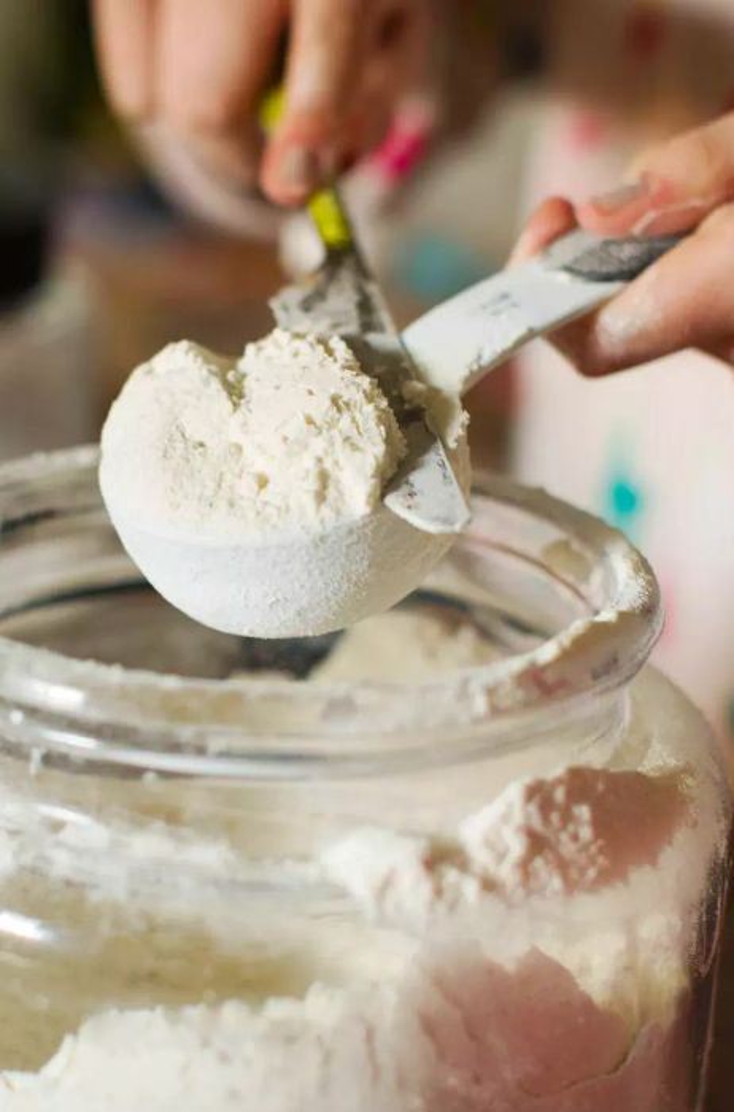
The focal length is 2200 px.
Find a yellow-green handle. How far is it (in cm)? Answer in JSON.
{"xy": [321, 197], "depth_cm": 55.8}
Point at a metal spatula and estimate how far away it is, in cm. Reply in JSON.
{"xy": [377, 356], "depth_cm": 44.5}
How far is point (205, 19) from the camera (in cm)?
58.5
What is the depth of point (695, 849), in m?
0.43
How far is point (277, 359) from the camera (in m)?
0.43
